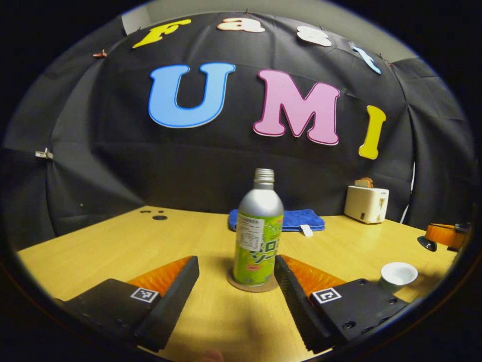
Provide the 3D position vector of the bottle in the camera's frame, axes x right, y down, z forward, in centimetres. (2.7, 6.1, 19.0)
